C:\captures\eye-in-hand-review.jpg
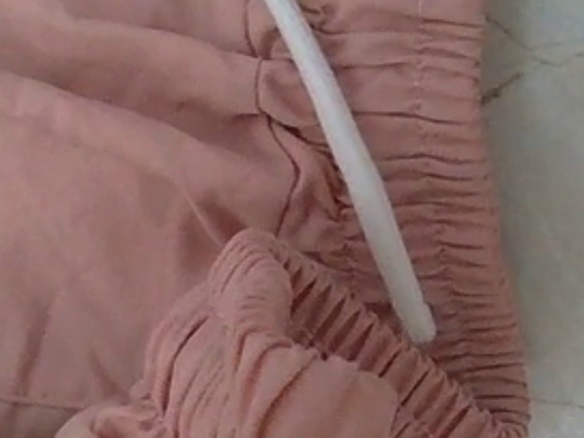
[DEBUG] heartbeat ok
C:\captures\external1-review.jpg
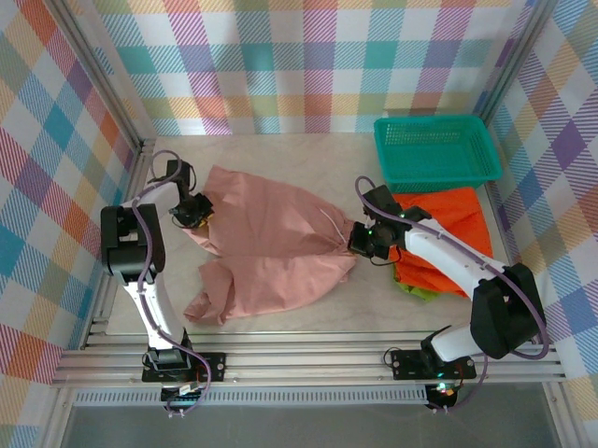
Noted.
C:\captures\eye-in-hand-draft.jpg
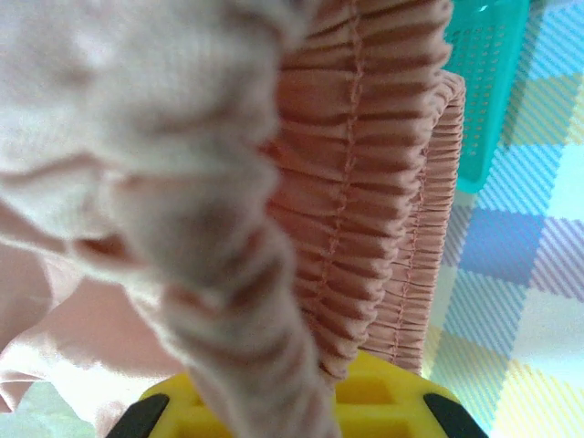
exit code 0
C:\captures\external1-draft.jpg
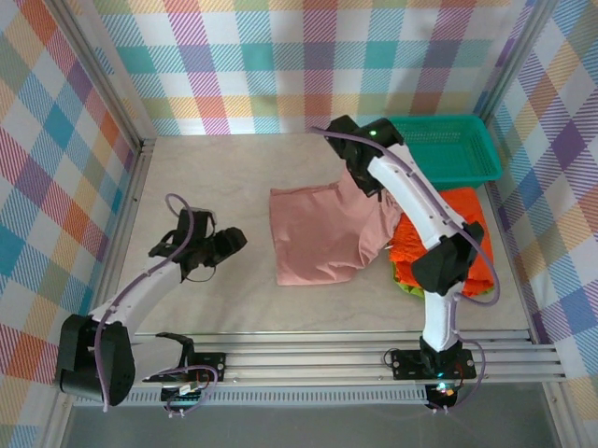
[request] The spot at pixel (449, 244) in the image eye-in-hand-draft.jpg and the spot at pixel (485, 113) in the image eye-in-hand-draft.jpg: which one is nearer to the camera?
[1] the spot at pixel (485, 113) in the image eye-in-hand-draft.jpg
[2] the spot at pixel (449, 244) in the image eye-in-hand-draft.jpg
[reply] [1] the spot at pixel (485, 113) in the image eye-in-hand-draft.jpg
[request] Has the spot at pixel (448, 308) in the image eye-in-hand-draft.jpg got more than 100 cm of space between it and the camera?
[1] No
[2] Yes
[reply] [1] No
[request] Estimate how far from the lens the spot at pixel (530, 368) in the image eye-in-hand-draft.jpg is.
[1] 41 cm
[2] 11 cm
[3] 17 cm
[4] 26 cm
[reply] [1] 41 cm
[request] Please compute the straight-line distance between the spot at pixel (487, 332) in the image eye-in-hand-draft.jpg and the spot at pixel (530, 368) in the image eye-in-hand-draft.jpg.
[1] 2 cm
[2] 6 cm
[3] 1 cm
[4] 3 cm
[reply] [2] 6 cm
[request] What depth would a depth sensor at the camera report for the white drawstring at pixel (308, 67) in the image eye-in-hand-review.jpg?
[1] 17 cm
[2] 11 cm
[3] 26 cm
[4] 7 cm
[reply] [1] 17 cm
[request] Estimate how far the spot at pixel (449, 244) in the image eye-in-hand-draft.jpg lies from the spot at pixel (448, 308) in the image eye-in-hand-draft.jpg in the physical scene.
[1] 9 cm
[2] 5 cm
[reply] [1] 9 cm
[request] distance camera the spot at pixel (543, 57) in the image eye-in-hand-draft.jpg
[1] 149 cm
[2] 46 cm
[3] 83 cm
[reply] [2] 46 cm
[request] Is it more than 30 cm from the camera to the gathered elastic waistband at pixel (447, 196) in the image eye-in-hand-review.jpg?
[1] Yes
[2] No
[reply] [2] No
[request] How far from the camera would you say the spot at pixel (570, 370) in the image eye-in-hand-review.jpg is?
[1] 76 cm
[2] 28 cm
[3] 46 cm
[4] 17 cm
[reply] [4] 17 cm
